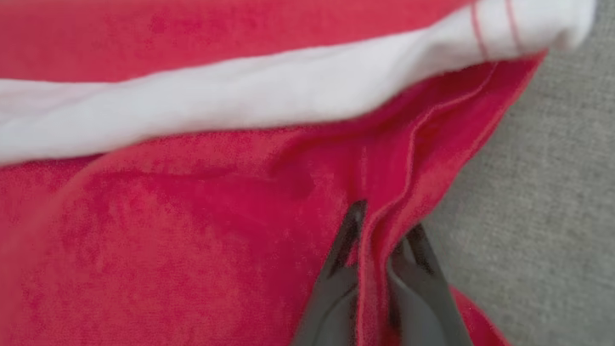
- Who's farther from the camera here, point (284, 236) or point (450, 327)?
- Point (284, 236)
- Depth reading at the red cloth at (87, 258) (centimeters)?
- 12.0 centimetres
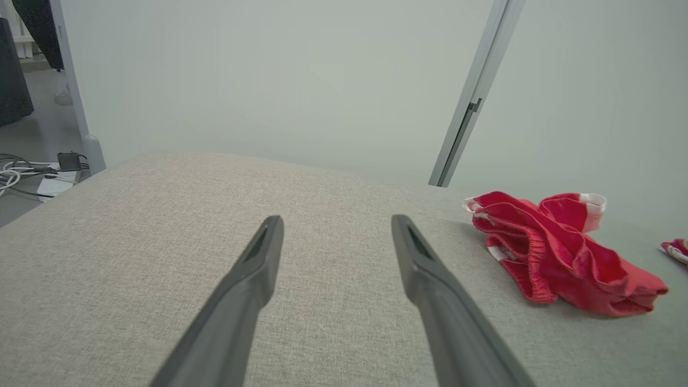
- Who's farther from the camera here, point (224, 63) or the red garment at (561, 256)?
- Point (224, 63)
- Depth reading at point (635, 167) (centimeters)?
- 74.5 centimetres
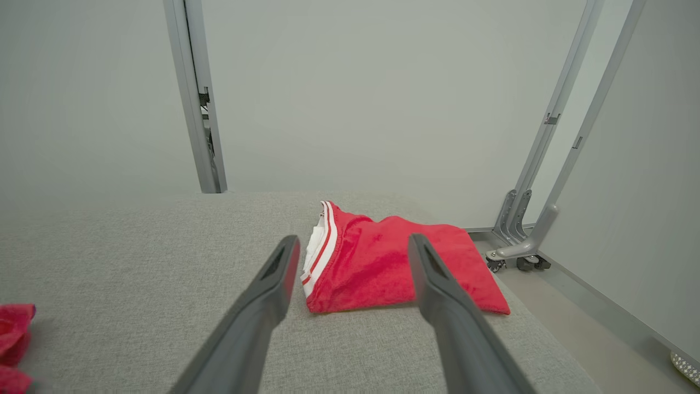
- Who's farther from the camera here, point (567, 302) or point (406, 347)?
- Point (567, 302)
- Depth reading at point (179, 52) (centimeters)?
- 46.6 centimetres
